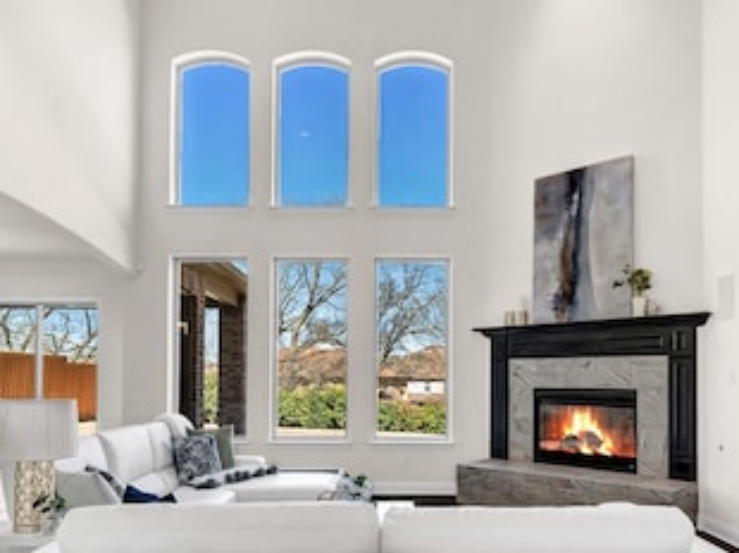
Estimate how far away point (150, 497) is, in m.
3.42
